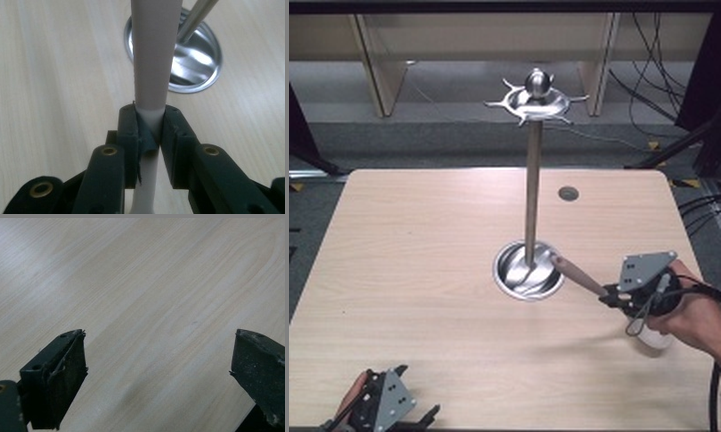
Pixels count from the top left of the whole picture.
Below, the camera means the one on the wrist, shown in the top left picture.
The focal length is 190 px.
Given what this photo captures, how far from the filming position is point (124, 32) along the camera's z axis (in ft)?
0.849

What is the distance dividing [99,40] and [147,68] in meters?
0.193

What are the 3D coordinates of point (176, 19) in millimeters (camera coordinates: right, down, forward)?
(11, -28, 62)

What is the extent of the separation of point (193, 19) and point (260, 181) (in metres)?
0.214

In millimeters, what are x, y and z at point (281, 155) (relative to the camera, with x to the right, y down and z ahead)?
(188, 66, 274)

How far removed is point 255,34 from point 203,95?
0.568 feet

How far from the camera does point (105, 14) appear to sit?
0.856 ft

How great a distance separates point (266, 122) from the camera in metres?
0.285

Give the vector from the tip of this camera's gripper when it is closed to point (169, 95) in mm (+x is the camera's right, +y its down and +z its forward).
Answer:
(33, -21, 137)

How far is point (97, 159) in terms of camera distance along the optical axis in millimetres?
65

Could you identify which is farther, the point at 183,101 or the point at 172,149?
the point at 183,101

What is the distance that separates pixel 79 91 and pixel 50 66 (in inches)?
1.75

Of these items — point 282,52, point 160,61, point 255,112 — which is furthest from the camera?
point 282,52

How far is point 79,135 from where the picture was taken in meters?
0.200

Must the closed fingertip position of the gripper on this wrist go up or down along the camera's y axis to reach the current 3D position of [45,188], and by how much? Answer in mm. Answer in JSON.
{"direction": "down", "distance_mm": 18}

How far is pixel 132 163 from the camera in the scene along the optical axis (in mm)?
76

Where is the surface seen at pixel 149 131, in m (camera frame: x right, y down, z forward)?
(0.004, 0.012, 0.094)

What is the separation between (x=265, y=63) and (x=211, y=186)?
335 mm

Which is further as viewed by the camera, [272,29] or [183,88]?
[272,29]

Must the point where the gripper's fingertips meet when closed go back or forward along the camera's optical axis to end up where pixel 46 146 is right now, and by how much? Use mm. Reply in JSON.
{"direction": "forward", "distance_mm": 74}

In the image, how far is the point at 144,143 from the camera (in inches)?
3.56

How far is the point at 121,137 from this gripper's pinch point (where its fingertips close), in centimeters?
3.9

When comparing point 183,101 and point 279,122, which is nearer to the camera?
point 183,101

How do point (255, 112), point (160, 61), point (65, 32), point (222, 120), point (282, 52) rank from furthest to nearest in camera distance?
point (282, 52), point (255, 112), point (222, 120), point (65, 32), point (160, 61)

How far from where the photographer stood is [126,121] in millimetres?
87

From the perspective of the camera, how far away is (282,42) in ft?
1.175

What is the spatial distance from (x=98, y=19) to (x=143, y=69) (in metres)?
0.216
